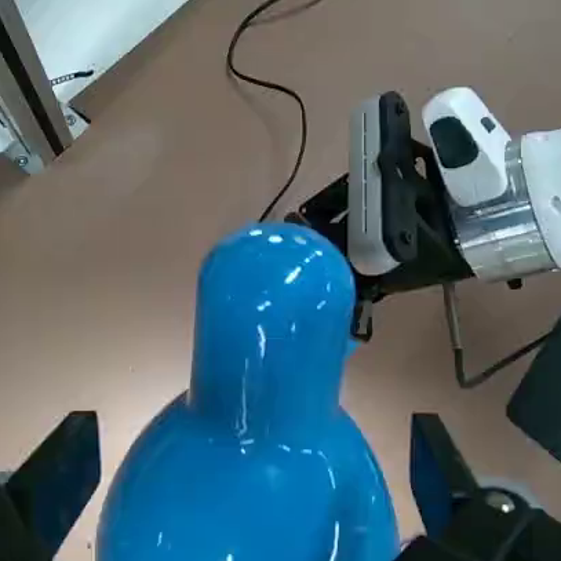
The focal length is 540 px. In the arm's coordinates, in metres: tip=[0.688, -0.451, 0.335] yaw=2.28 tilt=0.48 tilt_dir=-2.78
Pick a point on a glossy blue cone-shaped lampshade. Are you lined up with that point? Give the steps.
Glossy blue cone-shaped lampshade: at (257, 462)
Going straight down, the gripper lands at: (253, 421)
Error right in the image ≈ 0.002 m
Error up in the image ≈ -0.013 m
Image right, in the arm's axes = (cos(yaw), sin(yaw)) = (cos(2.28), sin(2.28)) = (-0.651, 0.759)
Image up, in the arm's axes = (-sin(yaw), cos(yaw)) = (-0.759, -0.651)
Move = error right · image right + error up · image up = 0.002 · (-0.651, 0.759) + (-0.013) · (-0.759, -0.651) = (0.009, 0.010) m
Target = tip + move = (0.688, -0.451) + (0.009, 0.010) = (0.697, -0.441) m
Length of the move = √(0.009² + 0.010²) = 0.013 m
Lined up (within 0.02 m)? 0.013 < 0.02, so yes
